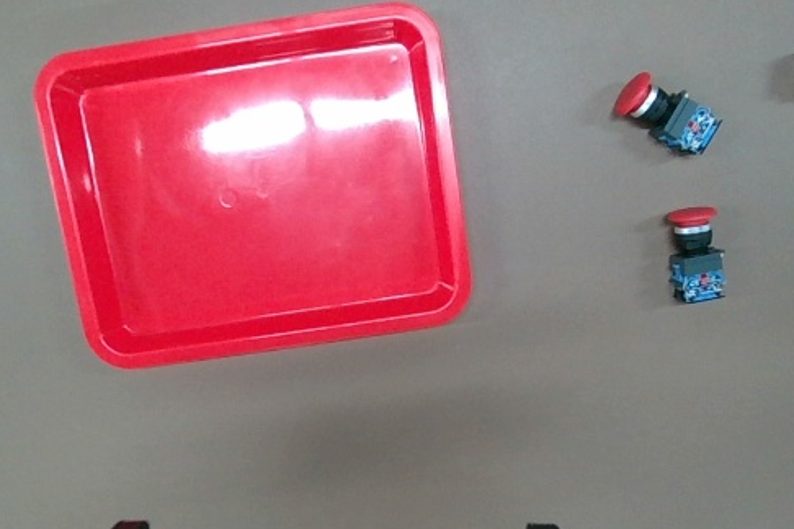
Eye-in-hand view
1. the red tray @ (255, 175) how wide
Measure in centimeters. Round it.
33
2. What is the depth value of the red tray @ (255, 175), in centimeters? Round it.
54
